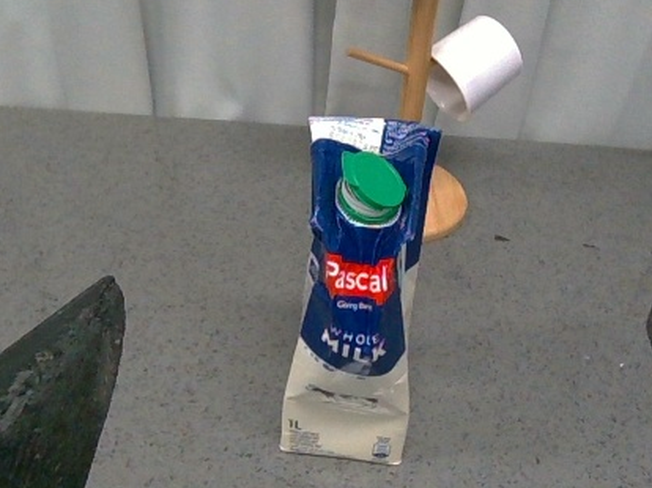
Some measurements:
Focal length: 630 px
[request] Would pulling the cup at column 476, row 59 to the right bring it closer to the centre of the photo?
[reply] No.
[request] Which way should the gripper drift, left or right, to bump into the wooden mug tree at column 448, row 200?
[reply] Right.
